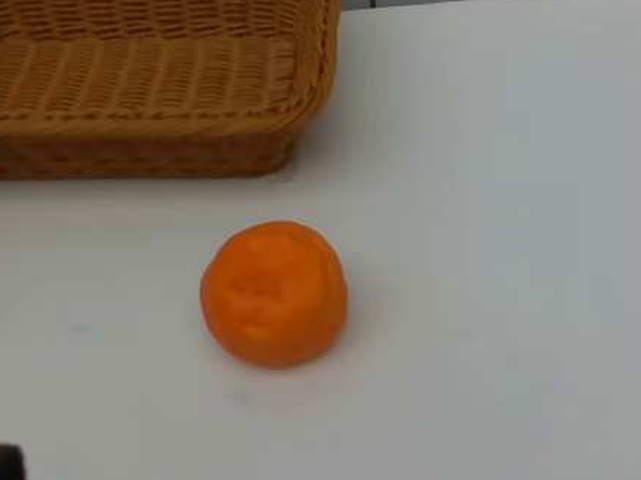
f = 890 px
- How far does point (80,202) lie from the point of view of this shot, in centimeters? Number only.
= 55.3
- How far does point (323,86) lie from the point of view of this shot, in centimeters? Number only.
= 50.6
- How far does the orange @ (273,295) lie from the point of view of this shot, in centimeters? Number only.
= 41.9
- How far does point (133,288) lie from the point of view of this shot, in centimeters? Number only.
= 49.8
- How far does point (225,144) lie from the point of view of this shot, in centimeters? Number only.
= 51.4
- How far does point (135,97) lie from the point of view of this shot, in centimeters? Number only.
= 62.1
